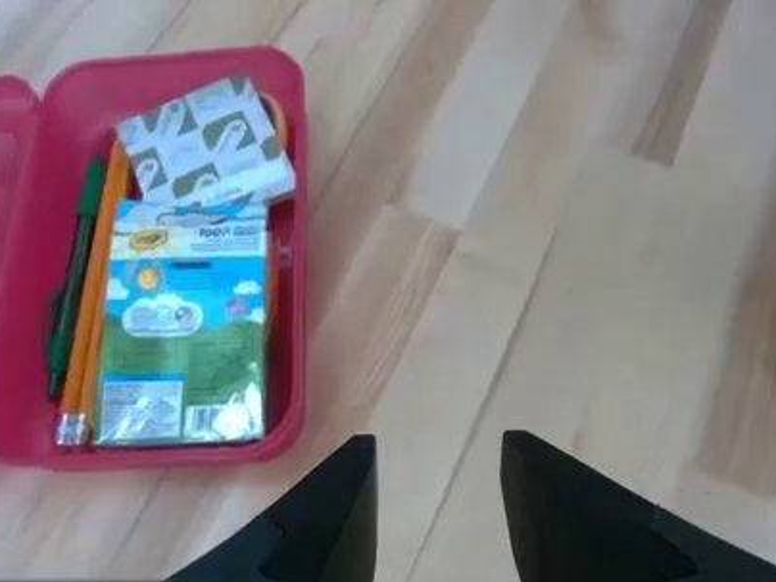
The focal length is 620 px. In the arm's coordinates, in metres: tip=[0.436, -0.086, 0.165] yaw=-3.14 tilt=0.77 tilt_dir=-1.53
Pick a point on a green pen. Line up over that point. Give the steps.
Green pen: pixel (68, 298)
Spot straight below the gripper: (416, 558)
Offset right in the image ~ -0.170 m
Offset up in the image ~ 0.121 m
Image right, in the arm's axes = (cos(yaw), sin(yaw)) = (cos(-3.14), sin(-3.14)) = (-1.000, -0.002)
Image up, in the arm's axes = (-sin(yaw), cos(yaw)) = (0.002, -1.000)
Move = offset right * image right + offset up * image up = -0.170 * (-1.000, -0.002) + 0.121 * (0.002, -1.000) = (0.170, -0.121) m
New position = tip + move = (0.436, -0.086) + (0.170, -0.121) = (0.606, -0.207) m
Length of the move = sqrt(0.170**2 + (-0.121)**2) = 0.209 m
Lined up before moving (within 0.02 m)? 0.209 >= 0.02, so no
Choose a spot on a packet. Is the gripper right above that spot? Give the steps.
Packet: pixel (183, 356)
Spot straight below the gripper: (416, 558)
Offset right in the image ~ -0.099 m
Offset up in the image ~ 0.079 m
Image right, in the arm's axes = (cos(yaw), sin(yaw)) = (cos(-3.14), sin(-3.14)) = (-1.000, -0.002)
Image up, in the arm's axes = (-sin(yaw), cos(yaw)) = (0.002, -1.000)
Move = offset right * image right + offset up * image up = -0.099 * (-1.000, -0.002) + 0.079 * (0.002, -1.000) = (0.099, -0.079) m
New position = tip + move = (0.436, -0.086) + (0.099, -0.079) = (0.535, -0.165) m
Length of the move = sqrt(0.099**2 + (-0.079)**2) = 0.127 m
Lined up (within 0.02 m)? 0.127 >= 0.02, so no
